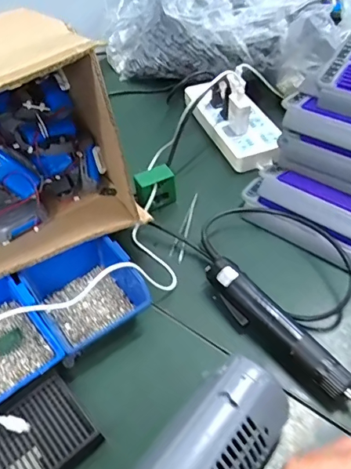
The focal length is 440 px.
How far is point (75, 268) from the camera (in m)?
0.476
